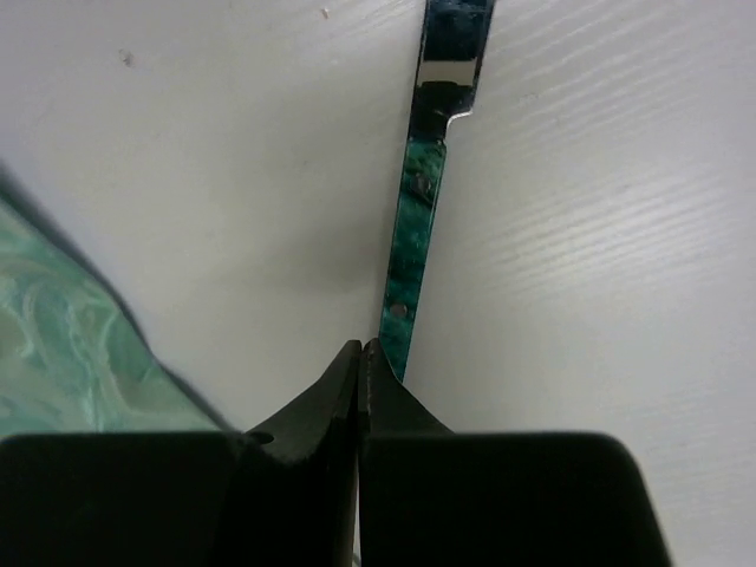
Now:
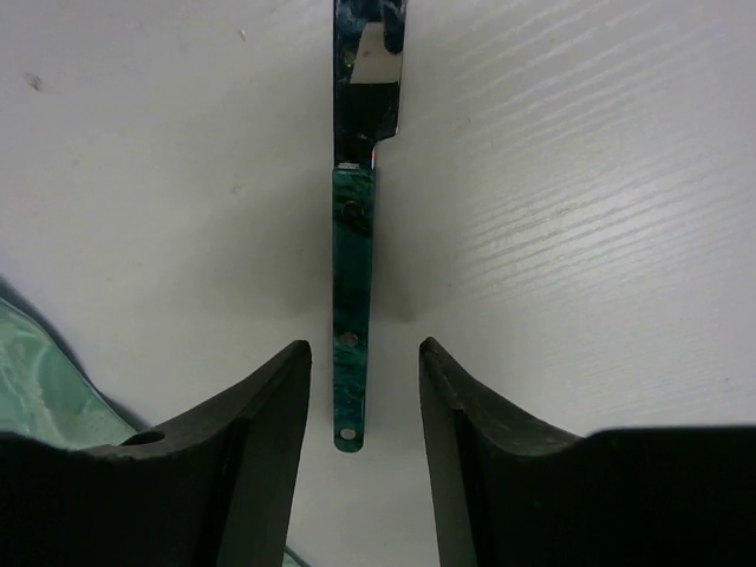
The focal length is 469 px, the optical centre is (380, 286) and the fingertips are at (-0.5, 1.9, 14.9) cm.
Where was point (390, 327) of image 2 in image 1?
[435, 303]
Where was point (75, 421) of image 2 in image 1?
[136, 387]
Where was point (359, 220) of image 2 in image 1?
[425, 193]
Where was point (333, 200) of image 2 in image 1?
[403, 173]
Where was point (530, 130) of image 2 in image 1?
[596, 107]
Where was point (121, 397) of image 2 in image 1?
[177, 366]
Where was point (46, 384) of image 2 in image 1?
[112, 351]
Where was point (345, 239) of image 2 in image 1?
[410, 211]
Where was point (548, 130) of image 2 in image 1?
[614, 107]
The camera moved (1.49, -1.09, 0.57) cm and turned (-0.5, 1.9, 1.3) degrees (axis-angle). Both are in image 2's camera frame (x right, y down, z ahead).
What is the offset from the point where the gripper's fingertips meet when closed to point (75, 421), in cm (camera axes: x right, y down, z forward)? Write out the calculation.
Match in image 1: (136, 387)
Lens distortion: small
Without the rotation = (136, 387) rotated by (0.5, -1.9, -1.3) degrees = (119, 390)
Disparity in x = 119 - 75 = 44 px
Pixels from centre = 119 - 380 = -261 px
Depth = (focal length × move right - pixels from centre × move ahead) / disparity = (469 × 1.49 - (-261) × 0.57) / 44 = (698.81 - (-148.77)) / 44 = 847.58 / 44 = 19.3 cm
Right of the camera ≈ -12.8 cm
Down from the camera ≈ 5.6 cm
Offset = (right, down, depth) - fingertips = (-12.8, 5.6, 19.3) - (-0.5, 1.9, 14.9) = (-12.3, 3.7, 4.4) cm
Between the fingers? no
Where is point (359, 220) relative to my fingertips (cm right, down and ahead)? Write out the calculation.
Match in image 1: (425, 193)
Lens distortion: small
Without the rotation = (425, 193) rotated by (0.5, -1.9, -1.3) degrees = (407, 188)
Disparity in x = 407 - 359 = 48 px
Pixels from centre = 407 - 380 = 27 px
Depth = (focal length × move right - pixels from centre × move ahead) / disparity = (469 × 1.49 - 27 × 0.57) / 48 = (698.81 - 15.39) / 48 = 683.42 / 48 = 14.2 cm
Right of the camera = (x - centre x) × depth / focal length = (359 - 380) × 14.2 / 469 = -0.6 cm
Down from the camera = (y - centre y) × depth / focal length = (220 - 286) × 14.2 / 469 = -2.0 cm
Offset = (right, down, depth) - fingertips = (-0.6, -2.0, 14.2) - (-0.5, 1.9, 14.9) = (-0.1, -3.9, -0.7) cm
Between the fingers? no
